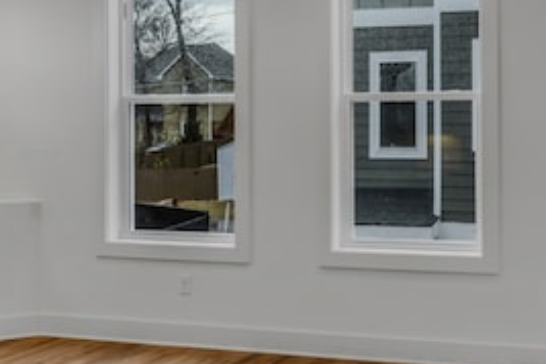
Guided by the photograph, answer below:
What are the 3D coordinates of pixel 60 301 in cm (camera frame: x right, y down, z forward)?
(-127, 73, 577)

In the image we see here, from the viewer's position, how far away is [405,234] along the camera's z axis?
4.97 meters

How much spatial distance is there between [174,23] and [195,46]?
199 mm

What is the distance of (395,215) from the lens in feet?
16.4

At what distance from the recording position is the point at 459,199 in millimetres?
4842

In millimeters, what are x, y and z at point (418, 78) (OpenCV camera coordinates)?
(798, -569, 4902)

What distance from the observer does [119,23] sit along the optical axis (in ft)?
18.5

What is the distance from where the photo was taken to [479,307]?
4665 millimetres

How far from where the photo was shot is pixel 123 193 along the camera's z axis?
18.7 ft

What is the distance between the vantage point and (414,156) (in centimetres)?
494

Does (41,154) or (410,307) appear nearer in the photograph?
(410,307)

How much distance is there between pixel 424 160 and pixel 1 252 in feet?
8.62

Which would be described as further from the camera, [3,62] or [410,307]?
[3,62]

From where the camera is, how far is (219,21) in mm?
5432

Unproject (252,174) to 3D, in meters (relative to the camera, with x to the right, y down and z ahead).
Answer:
(-0.11, -0.04, 5.19)

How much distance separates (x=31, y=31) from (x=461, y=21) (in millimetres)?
2674

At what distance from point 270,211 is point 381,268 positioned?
722 mm

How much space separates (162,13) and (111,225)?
1.32 m

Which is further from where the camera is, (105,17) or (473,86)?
(105,17)

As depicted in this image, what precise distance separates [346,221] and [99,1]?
201cm

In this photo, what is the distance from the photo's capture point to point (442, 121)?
4.86 m
